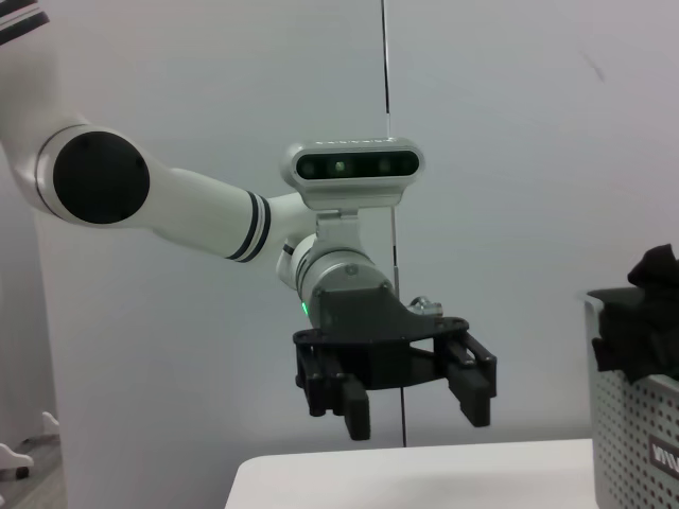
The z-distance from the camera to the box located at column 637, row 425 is four hundred seventy millimetres.
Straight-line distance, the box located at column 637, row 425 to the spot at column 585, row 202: three hundred twenty-two millimetres.
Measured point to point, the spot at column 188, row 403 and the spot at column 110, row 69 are three hundred eighty-three millimetres apart.
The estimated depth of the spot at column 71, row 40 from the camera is six hundred ninety-six millimetres.
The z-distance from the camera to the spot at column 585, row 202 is seven hundred twenty-eight millimetres.
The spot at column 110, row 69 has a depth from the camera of seven hundred millimetres.
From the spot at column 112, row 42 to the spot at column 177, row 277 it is two hundred sixty-three millimetres.
